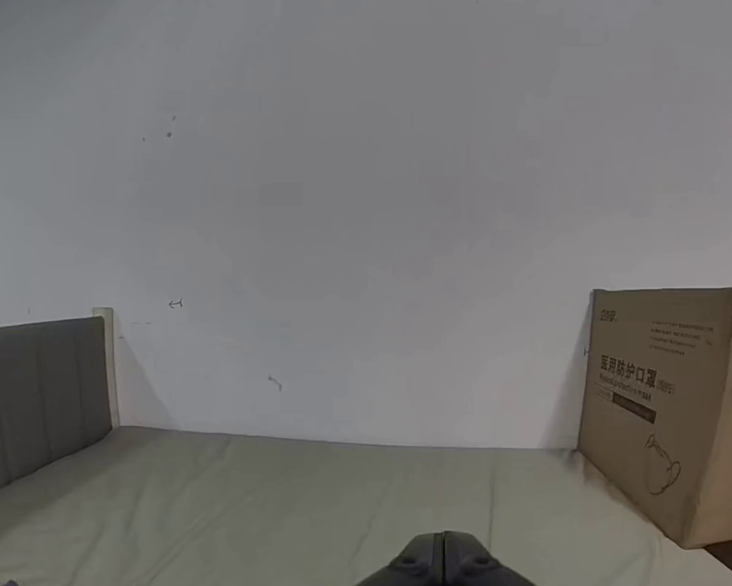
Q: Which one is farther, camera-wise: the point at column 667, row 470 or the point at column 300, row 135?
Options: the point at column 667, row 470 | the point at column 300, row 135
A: the point at column 300, row 135
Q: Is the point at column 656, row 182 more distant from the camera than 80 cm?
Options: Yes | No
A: Yes
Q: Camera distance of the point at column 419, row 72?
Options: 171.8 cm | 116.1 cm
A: 116.1 cm
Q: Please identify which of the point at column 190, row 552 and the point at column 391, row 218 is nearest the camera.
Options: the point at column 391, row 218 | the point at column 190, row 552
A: the point at column 190, row 552
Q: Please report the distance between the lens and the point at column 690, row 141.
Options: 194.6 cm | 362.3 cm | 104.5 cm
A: 104.5 cm
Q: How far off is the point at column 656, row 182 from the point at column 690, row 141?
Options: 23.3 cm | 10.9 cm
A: 23.3 cm
